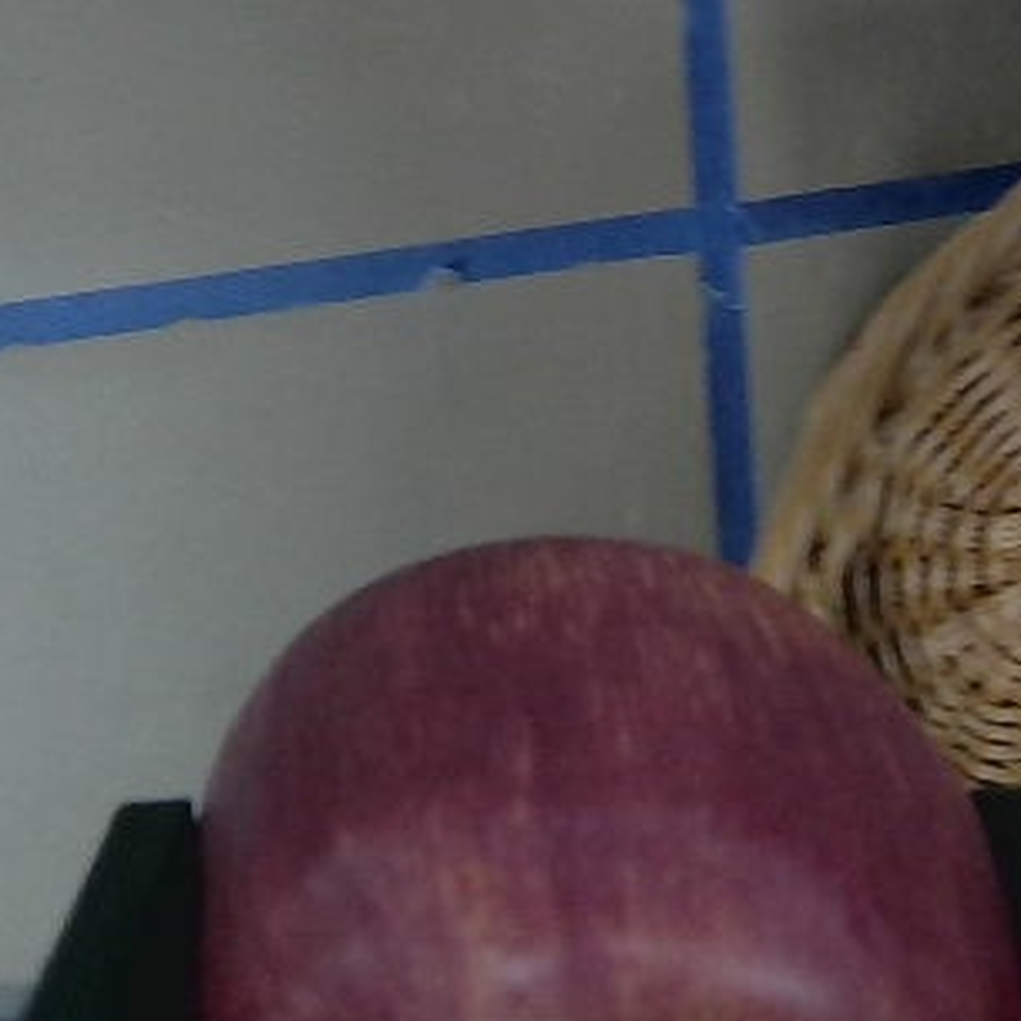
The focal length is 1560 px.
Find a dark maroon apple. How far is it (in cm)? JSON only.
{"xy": [575, 827], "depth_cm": 12.2}
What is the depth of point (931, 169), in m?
0.343
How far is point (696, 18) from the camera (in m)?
0.330
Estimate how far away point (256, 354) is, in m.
0.337
